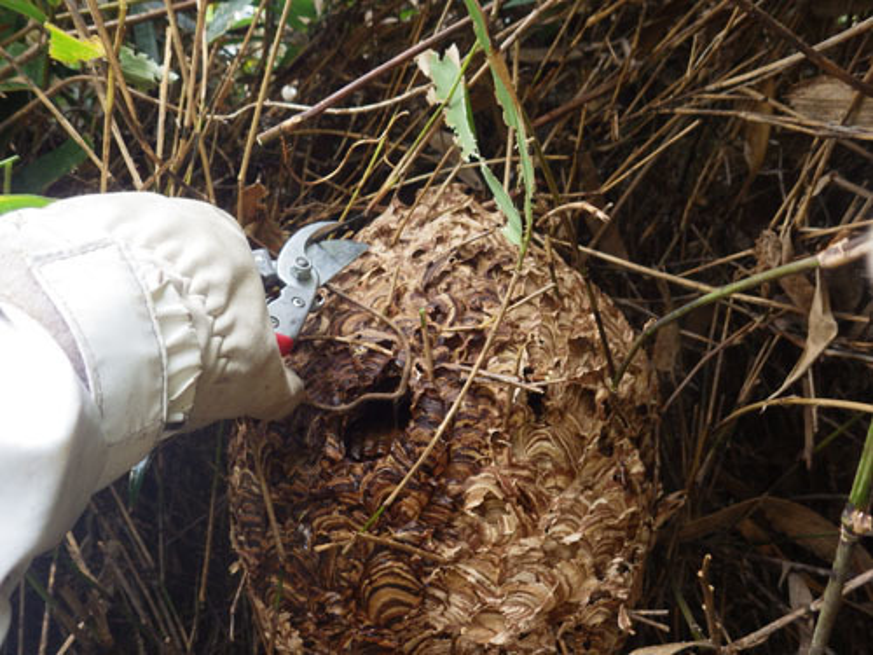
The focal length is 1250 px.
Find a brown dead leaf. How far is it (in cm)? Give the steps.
Location: (814, 334)
Endpoints: (770, 399), (819, 269)
Apparent size = √((819 − 770)² + (399 − 269)²) = 139 px
True size ≈ 10.8 cm
Depth = focal length × true size / apparent size = 1250 × 10.8 / 139 = 97.1 cm
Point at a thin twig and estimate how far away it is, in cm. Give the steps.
Location: (360, 82)
Endpoints: (259, 142), (489, 6)
Apparent size = √((489 − 259)² + (142 − 6)²) = 267 px
True size ≈ 20.9 cm
Depth = focal length × true size / apparent size = 1250 × 20.9 / 267 = 97.8 cm
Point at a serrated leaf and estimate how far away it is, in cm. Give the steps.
Location: (451, 96)
Endpoints: (433, 51), (472, 156)
Apparent size = √((472 − 433)² + (156 − 51)²) = 112 px
True size ≈ 7.7 cm
Depth = focal length × true size / apparent size = 1250 × 7.7 / 112 = 85.9 cm
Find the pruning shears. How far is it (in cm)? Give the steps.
Location: (302, 276)
Endpoints: (273, 329), (332, 220)
Apparent size = √((332 − 273)² + (329 − 220)²) = 124 px
True size ≈ 9.2 cm
Depth = focal length × true size / apparent size = 1250 × 9.2 / 124 = 92.7 cm
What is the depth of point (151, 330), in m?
0.770
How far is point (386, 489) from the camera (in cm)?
90.9
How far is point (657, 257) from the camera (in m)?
1.295
